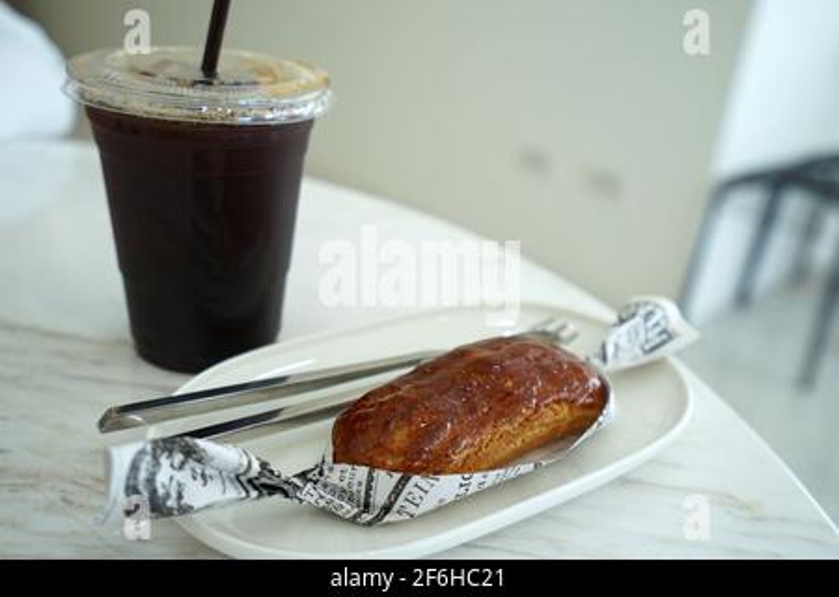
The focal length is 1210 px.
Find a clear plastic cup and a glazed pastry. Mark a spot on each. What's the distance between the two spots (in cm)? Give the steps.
Clear plastic cup: pixel (200, 191), depth ≈ 44.0 cm
Glazed pastry: pixel (472, 409), depth ≈ 41.0 cm
Offset in the image plane ≈ 12.4 cm
Depth offset = 44.0 − 41.0 = 3.0 cm
Total distance = √(offset in the image plane² + depth offset²) = √(12.4² + 3.0²) = 12.8 cm
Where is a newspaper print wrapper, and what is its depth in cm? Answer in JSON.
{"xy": [360, 487], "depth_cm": 38.6}
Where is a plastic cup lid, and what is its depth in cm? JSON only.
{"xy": [194, 92], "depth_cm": 42.2}
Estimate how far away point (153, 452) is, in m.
0.35
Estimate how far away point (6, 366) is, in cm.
46.8
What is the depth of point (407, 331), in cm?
51.6
